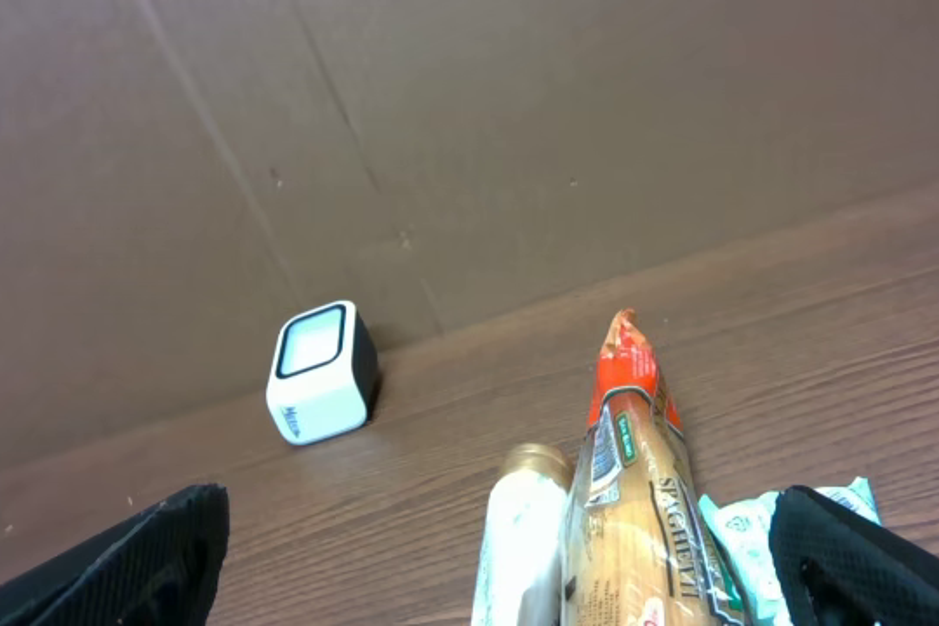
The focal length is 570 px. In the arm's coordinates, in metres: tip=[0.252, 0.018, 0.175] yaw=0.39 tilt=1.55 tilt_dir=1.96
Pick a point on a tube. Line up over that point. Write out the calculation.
Tube: at (517, 539)
Spot straight below the gripper: below the image
Gap right in the image ≈ -0.044 m
Gap up in the image ≈ 0.134 m
Image right, in the arm's axes = (cos(yaw), sin(yaw)) = (cos(0.39), sin(0.39)) = (0.925, 0.380)
Image up, in the arm's axes = (-sin(yaw), cos(yaw)) = (-0.380, 0.925)
Move = gap right · image right + gap up · image up = -0.044 · (0.925, 0.380) + 0.134 · (-0.380, 0.925) = (-0.092, 0.107) m
Target = tip + move = (0.252, 0.018) + (-0.092, 0.107) = (0.160, 0.125) m
Length of the move = √((-0.092)² + 0.107²) = 0.141 m
Lined up before moving (within 0.02 m)? 0.141 ≥ 0.02, so no
